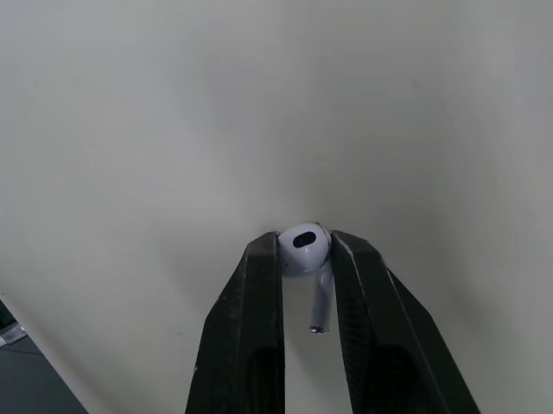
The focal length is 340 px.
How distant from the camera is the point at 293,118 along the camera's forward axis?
0.300 ft

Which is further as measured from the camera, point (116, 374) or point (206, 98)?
point (116, 374)

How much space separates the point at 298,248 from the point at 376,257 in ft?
0.071

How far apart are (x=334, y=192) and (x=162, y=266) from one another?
5.7 cm

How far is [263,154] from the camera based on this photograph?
95 millimetres

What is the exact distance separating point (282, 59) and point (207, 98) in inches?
0.87

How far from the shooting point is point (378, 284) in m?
0.070

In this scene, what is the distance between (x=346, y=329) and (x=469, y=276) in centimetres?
5.0

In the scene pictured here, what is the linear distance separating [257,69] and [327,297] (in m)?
0.066

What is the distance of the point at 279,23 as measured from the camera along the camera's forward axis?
8.4 cm

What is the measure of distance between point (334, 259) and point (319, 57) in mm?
53

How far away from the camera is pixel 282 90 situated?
0.293 feet

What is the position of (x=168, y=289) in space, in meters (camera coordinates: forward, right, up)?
(0.106, -0.035, -0.025)

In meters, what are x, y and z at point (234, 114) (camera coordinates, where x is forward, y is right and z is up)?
(0.091, -0.012, 0.026)

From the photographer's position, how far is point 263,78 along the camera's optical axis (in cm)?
8.8

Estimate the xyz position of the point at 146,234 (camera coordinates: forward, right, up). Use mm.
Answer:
(101, -40, -7)

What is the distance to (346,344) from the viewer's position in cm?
7.6

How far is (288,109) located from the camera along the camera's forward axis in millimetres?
91

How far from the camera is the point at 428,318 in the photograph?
0.066 meters
